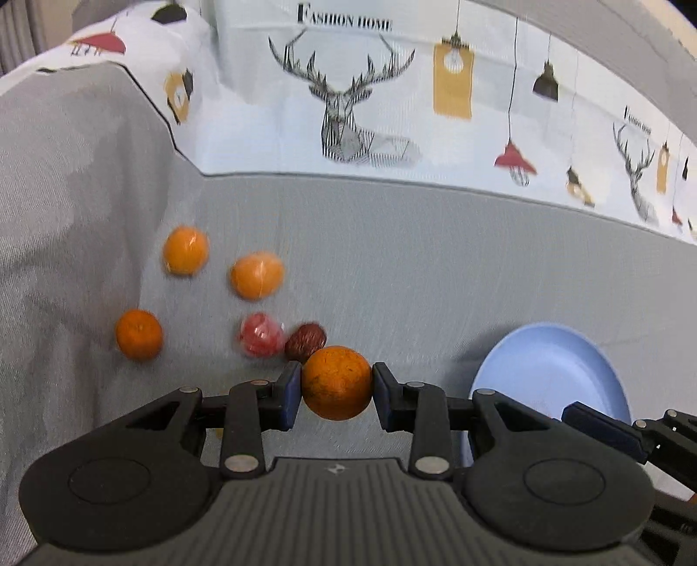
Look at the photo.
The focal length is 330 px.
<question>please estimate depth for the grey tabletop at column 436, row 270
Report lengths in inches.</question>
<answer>11.3 in.</answer>
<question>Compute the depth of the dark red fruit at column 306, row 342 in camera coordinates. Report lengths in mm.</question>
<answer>218 mm.</answer>
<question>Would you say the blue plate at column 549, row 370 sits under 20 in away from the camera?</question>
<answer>Yep.</answer>
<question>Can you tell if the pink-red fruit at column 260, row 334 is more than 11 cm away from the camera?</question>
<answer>Yep.</answer>
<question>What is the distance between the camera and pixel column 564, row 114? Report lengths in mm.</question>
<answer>378 mm.</answer>
